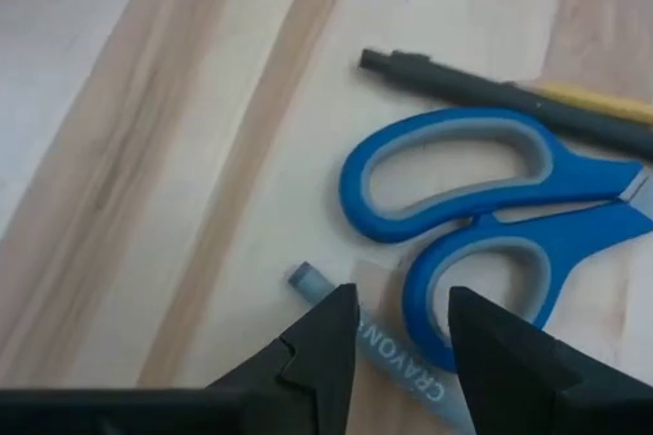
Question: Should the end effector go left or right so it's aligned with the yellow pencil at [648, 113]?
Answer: Right, judging by the image.

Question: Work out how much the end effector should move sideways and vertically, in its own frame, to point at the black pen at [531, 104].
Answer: Aligning the claw with the black pen at [531, 104] in the tool frame takes 4.3 cm to the right and 4.6 cm up.

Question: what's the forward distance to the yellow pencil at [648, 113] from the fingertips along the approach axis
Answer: It's 5.4 cm.

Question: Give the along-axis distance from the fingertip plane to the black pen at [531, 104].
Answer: 4.2 cm from the fingertips.

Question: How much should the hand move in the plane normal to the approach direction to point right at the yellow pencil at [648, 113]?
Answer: You'd move 8.8 cm to the right and 4.3 cm up.

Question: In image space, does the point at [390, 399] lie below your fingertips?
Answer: Yes.

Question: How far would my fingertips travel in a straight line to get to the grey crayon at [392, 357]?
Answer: Distance is 1.4 cm.

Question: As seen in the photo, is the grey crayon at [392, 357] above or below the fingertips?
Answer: In the photo, the grey crayon at [392, 357] is below the fingertips.

